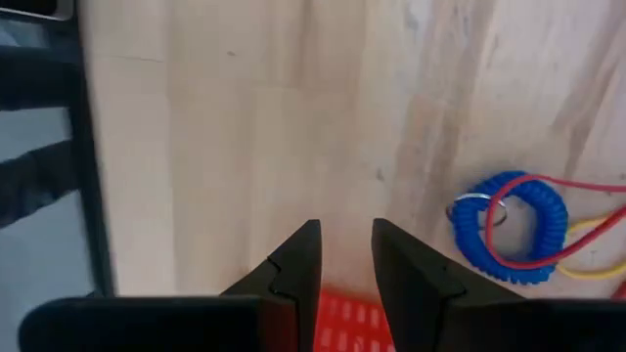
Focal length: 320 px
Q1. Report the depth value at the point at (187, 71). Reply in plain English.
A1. Close to 15.0 cm.

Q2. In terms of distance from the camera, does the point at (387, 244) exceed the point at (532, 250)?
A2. no

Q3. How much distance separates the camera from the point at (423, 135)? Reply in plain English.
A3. I'd estimate 13.9 cm.

